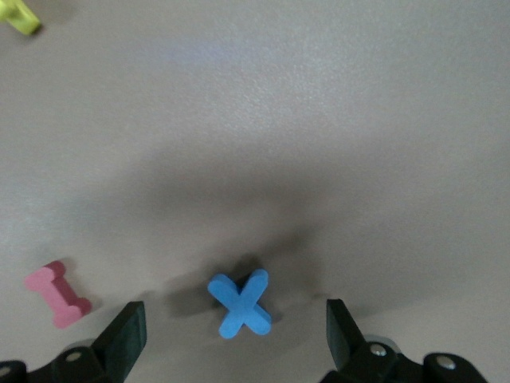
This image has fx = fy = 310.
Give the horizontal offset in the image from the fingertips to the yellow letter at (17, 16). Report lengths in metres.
Left: 0.087 m
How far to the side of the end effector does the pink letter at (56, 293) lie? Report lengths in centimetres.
Left: 8.7 cm
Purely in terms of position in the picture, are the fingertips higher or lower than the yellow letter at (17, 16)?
Lower
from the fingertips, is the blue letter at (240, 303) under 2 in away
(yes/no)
Yes
